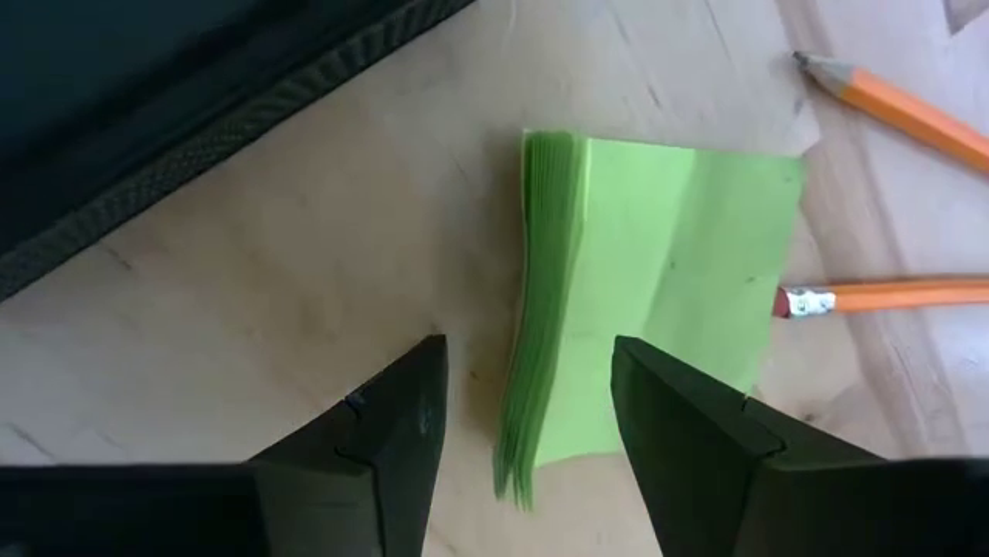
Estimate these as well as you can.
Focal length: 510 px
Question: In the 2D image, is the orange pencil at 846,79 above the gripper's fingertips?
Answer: Yes.

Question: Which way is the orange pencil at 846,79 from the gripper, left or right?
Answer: Right.

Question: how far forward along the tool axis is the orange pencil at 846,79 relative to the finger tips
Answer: 2.8 cm or so.

